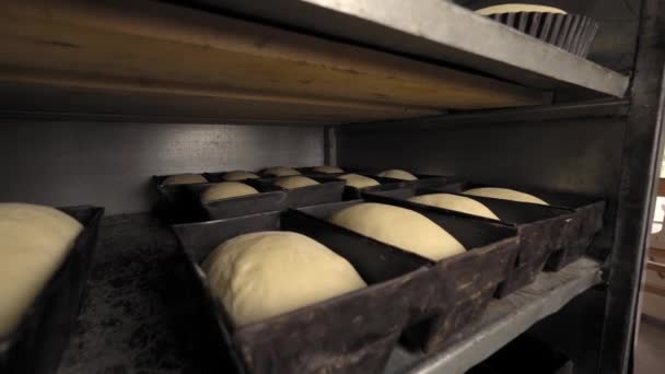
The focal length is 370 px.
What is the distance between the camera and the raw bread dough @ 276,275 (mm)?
303
